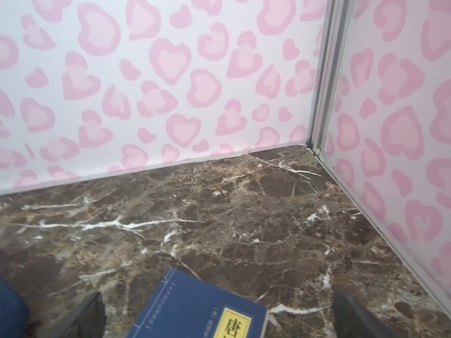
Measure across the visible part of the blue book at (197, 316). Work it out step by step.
Actual size ≈ 13.9 cm
Edge pixels: (140, 316), (266, 316)
Size in the image = 266 − 140 = 126 px
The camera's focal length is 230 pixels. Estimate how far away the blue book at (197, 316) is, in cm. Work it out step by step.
Distance = focal length × actual size / size in the image = 230 × 13.9 / 126 = 25.4 cm
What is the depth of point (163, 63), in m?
0.424
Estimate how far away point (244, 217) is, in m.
0.369
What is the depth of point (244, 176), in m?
0.446
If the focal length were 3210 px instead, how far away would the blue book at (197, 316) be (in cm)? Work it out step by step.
Distance = focal length × actual size / size in the image = 3210 × 13.9 / 126 = 354.1 cm
